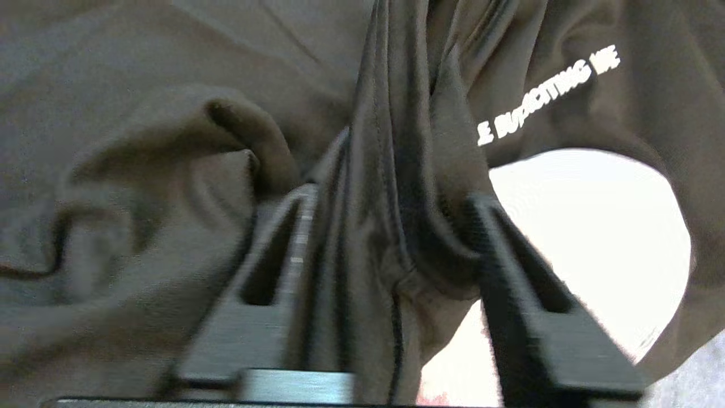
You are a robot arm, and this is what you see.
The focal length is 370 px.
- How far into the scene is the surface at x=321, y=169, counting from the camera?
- 0.126 m
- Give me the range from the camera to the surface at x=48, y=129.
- 0.125 m
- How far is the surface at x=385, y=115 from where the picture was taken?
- 0.122 m
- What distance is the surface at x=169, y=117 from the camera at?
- 0.112 m
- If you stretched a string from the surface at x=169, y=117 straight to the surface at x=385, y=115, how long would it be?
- 0.067 m
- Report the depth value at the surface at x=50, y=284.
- 0.108 m
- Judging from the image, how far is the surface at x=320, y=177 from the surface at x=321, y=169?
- 0.003 m
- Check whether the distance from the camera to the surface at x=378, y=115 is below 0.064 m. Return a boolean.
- false
